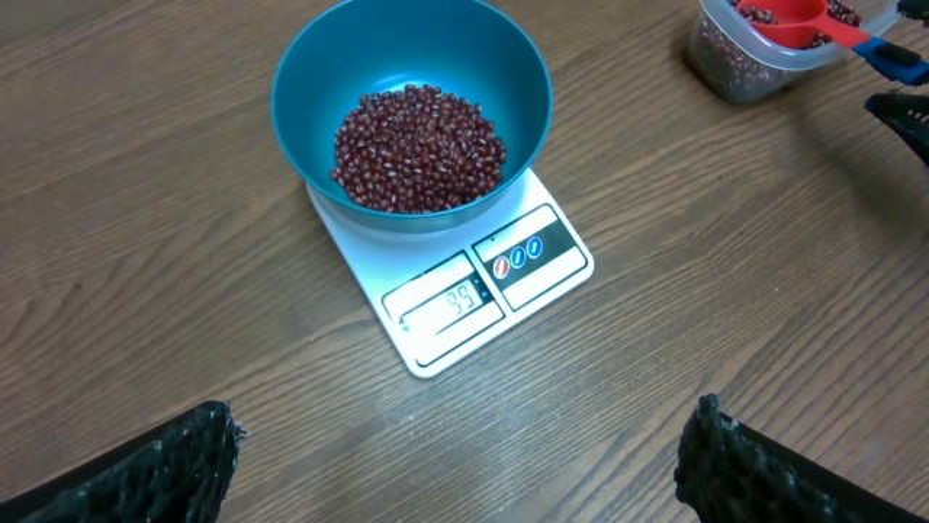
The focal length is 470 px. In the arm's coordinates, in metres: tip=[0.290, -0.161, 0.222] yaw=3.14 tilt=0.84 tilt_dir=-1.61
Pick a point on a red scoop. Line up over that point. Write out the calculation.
Red scoop: pixel (801, 28)
Where the gripper would land: (448, 446)
Gap right in the image ~ 0.267 m
Gap up in the image ~ 0.302 m
Image right, in the arm's axes = (cos(yaw), sin(yaw)) = (cos(3.14), sin(3.14)) = (-1.000, 0.002)
Image up, in the arm's axes = (-sin(yaw), cos(yaw)) = (-0.002, -1.000)
Move = gap right * image right + gap up * image up = 0.267 * (-1.000, 0.002) + 0.302 * (-0.002, -1.000) = (-0.268, -0.301) m
Target = tip + move = (0.290, -0.161) + (-0.268, -0.301) = (0.022, -0.462) m
Length of the move = sqrt((-0.268)**2 + (-0.301)**2) = 0.403 m
Lined up before the move (within 0.02 m)? 0.403 >= 0.02, so no
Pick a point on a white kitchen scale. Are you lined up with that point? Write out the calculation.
White kitchen scale: pixel (456, 282)
Where the gripper would land: (448, 446)
Gap right in the image ~ 0.003 m
Gap up in the image ~ 0.106 m
Image right, in the arm's axes = (cos(yaw), sin(yaw)) = (cos(3.14), sin(3.14)) = (-1.000, 0.002)
Image up, in the arm's axes = (-sin(yaw), cos(yaw)) = (-0.002, -1.000)
Move = gap right * image right + gap up * image up = 0.003 * (-1.000, 0.002) + 0.106 * (-0.002, -1.000) = (-0.003, -0.106) m
Target = tip + move = (0.290, -0.161) + (-0.003, -0.106) = (0.287, -0.267) m
Length of the move = sqrt((-0.003)**2 + (-0.106)**2) = 0.106 m
Lined up (within 0.02 m)? 0.106 >= 0.02, so no
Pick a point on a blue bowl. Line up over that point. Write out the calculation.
Blue bowl: pixel (379, 44)
Where the gripper would land: (448, 446)
Gap right in the image ~ -0.056 m
Gap up in the image ~ 0.264 m
Image right, in the arm's axes = (cos(yaw), sin(yaw)) = (cos(3.14), sin(3.14)) = (-1.000, 0.002)
Image up, in the arm's axes = (-sin(yaw), cos(yaw)) = (-0.002, -1.000)
Move = gap right * image right + gap up * image up = -0.056 * (-1.000, 0.002) + 0.264 * (-0.002, -1.000) = (0.055, -0.264) m
Target = tip + move = (0.290, -0.161) + (0.055, -0.264) = (0.345, -0.425) m
Length of the move = sqrt(0.055**2 + (-0.264)**2) = 0.270 m
Lined up before the move (within 0.02 m)? 0.270 >= 0.02, so no
